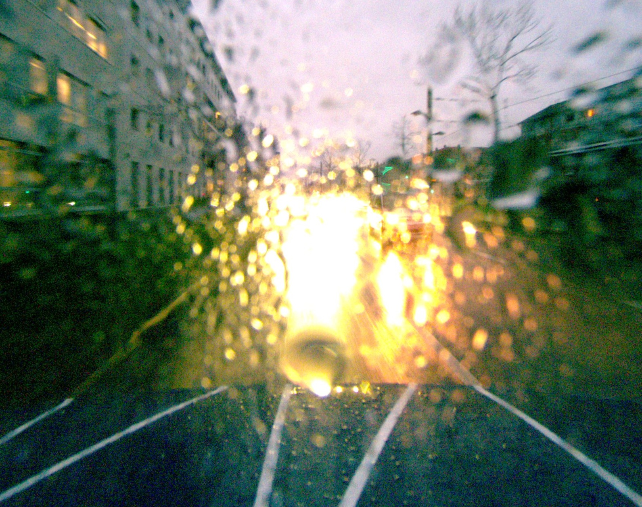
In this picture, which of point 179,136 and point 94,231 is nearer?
point 94,231

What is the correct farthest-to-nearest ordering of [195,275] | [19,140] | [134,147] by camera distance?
[134,147]
[19,140]
[195,275]

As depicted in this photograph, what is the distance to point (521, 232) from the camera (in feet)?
43.2

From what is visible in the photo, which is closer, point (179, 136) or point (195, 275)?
point (195, 275)

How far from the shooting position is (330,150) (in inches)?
2523

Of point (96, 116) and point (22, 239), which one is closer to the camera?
point (22, 239)

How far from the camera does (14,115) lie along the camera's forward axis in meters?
11.6

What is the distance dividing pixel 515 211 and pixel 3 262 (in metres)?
14.6

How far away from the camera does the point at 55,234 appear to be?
1013 centimetres

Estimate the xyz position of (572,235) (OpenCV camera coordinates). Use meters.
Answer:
(7.12, -0.59, 11.21)

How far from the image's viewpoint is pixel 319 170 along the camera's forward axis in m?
66.2

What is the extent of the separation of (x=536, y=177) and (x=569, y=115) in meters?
55.9

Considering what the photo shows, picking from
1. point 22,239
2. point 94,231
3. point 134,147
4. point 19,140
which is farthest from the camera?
point 134,147

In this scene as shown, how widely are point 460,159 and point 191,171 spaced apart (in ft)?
97.4

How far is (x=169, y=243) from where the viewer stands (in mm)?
9700

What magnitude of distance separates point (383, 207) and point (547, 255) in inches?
193

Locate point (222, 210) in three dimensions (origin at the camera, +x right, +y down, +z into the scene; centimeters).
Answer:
(-680, -294, 2441)

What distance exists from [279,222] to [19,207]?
11.5 metres

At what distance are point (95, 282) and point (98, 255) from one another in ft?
6.21

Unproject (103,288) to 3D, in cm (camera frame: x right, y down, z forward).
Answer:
(-331, 52, 541)

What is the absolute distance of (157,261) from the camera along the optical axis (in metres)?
7.56

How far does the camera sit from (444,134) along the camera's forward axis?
822 inches

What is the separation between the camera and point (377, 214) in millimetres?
13150
